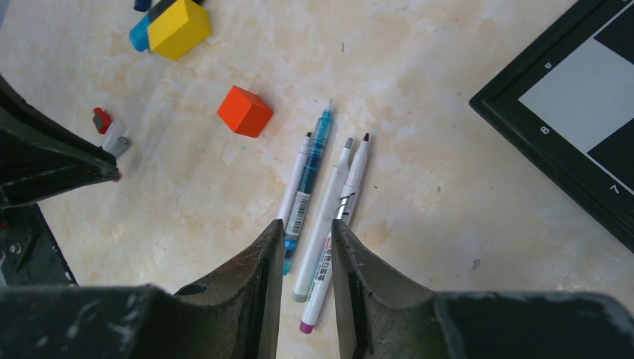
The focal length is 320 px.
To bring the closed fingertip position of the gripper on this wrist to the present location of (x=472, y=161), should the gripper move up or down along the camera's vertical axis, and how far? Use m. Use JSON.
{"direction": "up", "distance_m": 0.031}

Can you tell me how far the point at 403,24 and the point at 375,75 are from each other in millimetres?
35

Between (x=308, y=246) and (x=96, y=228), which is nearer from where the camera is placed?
(x=308, y=246)

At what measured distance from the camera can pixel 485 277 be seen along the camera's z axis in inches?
6.65

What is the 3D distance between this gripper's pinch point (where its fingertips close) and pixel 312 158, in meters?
0.075

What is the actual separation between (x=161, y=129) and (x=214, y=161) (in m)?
0.080

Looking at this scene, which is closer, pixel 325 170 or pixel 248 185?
pixel 325 170

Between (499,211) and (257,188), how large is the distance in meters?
0.161

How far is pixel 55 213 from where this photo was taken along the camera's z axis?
39.7 cm

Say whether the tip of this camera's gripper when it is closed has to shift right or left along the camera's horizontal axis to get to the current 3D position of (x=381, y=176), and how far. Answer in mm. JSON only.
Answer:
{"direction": "right", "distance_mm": 44}

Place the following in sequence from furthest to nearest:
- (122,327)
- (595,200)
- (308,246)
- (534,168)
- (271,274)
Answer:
(308,246)
(534,168)
(595,200)
(271,274)
(122,327)

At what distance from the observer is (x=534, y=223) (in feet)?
0.525

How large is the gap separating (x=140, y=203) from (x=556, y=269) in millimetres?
332

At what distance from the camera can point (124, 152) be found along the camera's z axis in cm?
33.3

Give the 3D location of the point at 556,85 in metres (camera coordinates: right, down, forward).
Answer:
(0.106, -0.043, 0.142)

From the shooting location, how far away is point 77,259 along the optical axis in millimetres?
365

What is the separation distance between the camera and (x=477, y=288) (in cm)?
17.1

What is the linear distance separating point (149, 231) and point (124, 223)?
0.136 feet

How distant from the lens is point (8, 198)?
24.9cm

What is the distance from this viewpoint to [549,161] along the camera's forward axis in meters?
0.142

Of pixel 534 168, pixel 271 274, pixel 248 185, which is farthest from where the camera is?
pixel 248 185

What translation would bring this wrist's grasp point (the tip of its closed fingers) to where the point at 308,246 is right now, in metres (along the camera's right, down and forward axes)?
(-0.002, 0.021, 0.060)

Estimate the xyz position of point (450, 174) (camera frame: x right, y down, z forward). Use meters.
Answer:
(0.075, -0.004, 0.181)

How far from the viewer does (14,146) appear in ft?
0.770

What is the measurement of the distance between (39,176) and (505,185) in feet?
1.101

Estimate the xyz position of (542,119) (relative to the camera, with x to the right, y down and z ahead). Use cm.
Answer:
(10.1, -2.8, 14.4)
